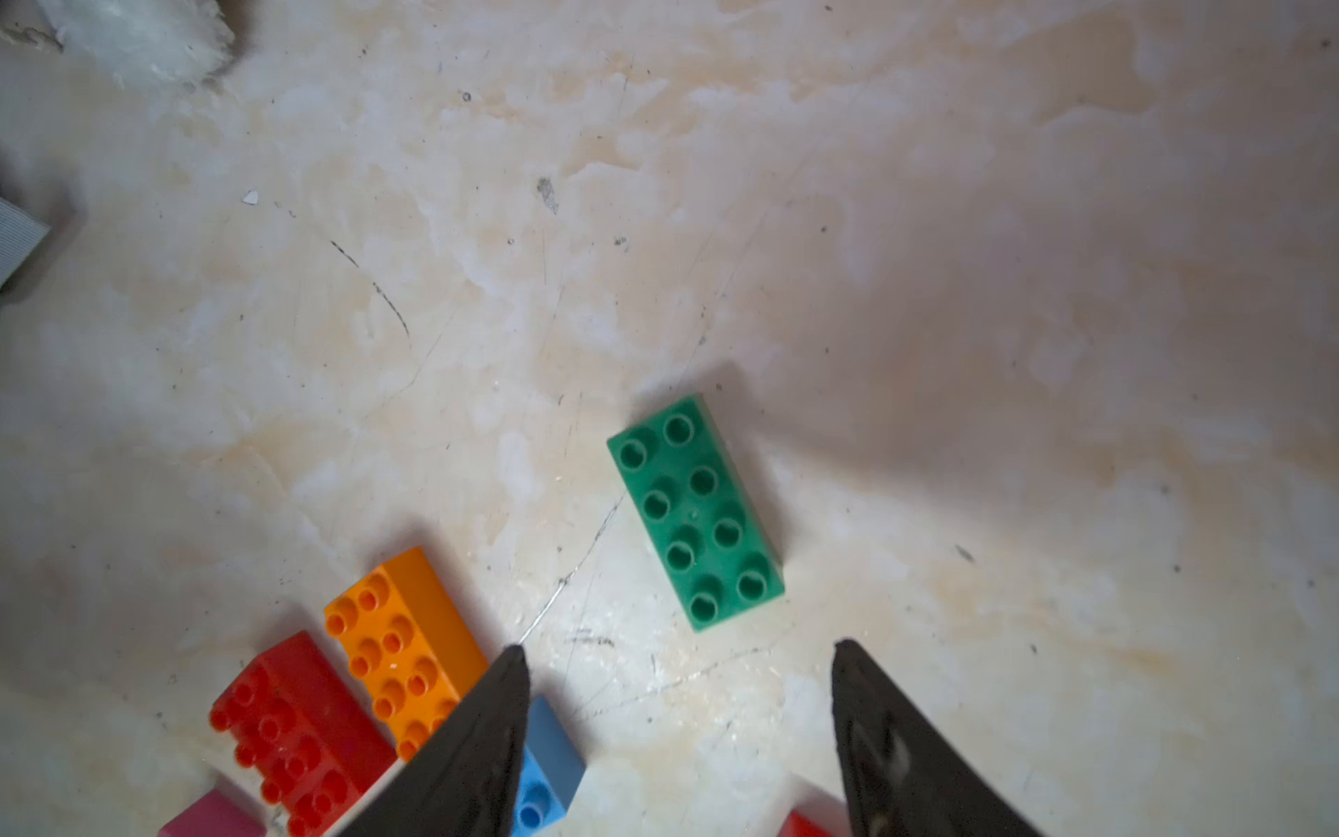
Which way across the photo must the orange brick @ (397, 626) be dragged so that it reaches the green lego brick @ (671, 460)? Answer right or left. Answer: Right
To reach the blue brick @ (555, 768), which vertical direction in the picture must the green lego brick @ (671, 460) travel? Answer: Down
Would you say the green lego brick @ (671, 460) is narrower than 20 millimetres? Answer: No
